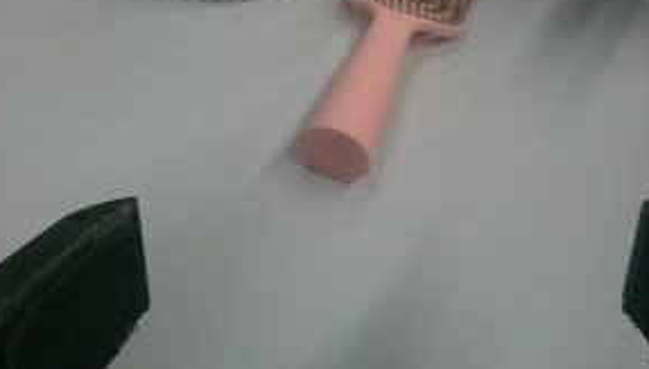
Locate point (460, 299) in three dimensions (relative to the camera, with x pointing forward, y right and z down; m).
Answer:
(0.183, 0.051, 0.043)

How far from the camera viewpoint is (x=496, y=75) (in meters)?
0.270

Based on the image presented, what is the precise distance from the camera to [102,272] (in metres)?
0.074

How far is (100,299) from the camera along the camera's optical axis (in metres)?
0.074

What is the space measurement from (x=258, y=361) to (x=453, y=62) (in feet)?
0.633

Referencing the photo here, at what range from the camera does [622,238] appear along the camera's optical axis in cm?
20.9

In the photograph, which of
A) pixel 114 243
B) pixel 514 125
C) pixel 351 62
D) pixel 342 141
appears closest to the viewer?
pixel 114 243

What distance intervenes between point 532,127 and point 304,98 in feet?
0.385

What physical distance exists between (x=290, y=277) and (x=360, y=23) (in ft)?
0.549

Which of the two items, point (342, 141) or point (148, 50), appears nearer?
point (342, 141)

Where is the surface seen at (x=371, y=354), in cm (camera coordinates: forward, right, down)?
(16.7, 1.6, 5.8)

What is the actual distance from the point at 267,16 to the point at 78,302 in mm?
236

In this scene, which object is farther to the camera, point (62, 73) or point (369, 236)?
point (62, 73)

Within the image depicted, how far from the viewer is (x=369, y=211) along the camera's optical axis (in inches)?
8.00

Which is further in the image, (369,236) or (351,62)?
(351,62)

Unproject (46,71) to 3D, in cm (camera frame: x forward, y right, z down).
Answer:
(23.1, -12.9, -5.3)

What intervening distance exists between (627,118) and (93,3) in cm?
29.5

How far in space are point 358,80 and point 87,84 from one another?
0.409ft

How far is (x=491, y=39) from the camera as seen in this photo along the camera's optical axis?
291 millimetres

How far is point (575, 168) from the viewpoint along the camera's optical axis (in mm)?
232

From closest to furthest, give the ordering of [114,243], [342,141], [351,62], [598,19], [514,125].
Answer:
[114,243], [342,141], [351,62], [514,125], [598,19]

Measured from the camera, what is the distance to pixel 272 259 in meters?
0.185

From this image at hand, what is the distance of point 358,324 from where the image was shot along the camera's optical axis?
0.173 m
